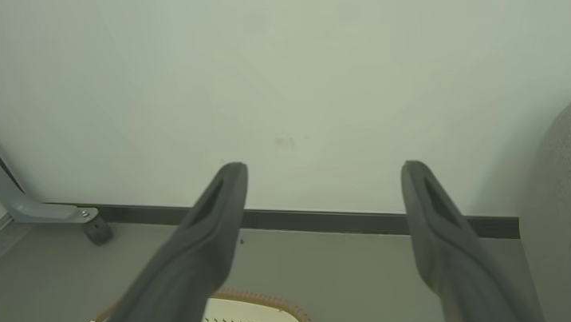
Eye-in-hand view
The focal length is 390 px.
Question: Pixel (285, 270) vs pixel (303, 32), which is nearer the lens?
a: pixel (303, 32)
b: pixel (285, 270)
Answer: a

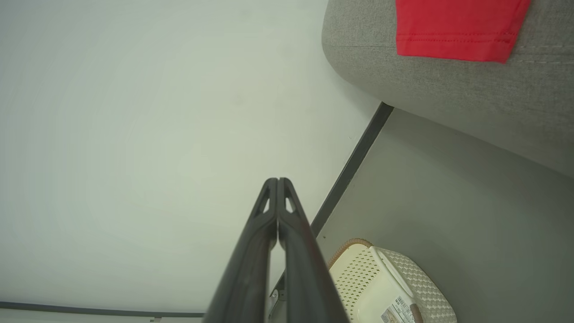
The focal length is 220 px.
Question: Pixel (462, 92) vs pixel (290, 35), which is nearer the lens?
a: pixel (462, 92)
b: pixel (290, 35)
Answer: a

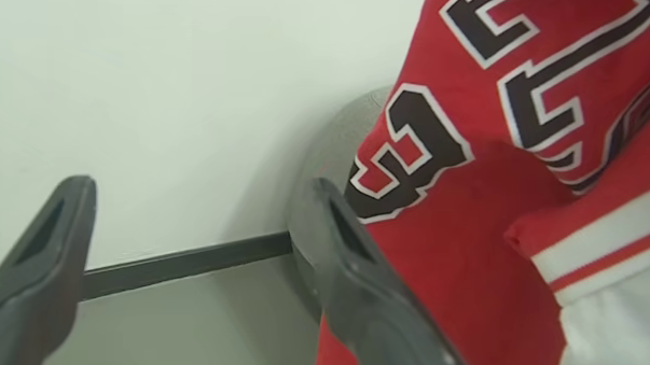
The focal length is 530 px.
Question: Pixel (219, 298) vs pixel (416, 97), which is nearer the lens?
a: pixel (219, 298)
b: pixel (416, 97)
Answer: b

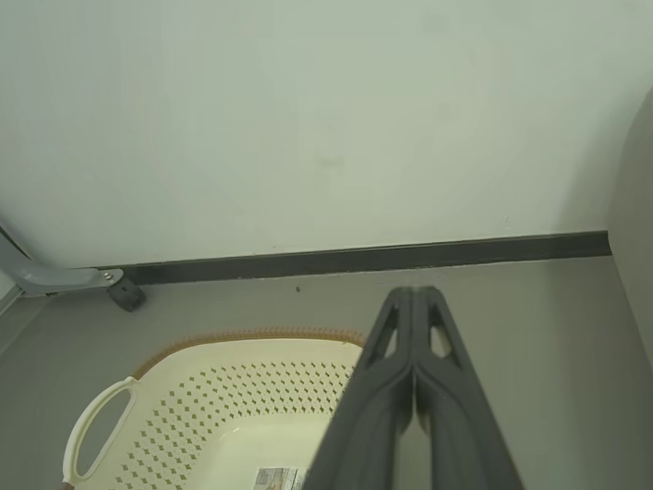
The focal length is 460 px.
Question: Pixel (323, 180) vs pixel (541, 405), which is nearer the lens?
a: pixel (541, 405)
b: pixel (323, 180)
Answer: a

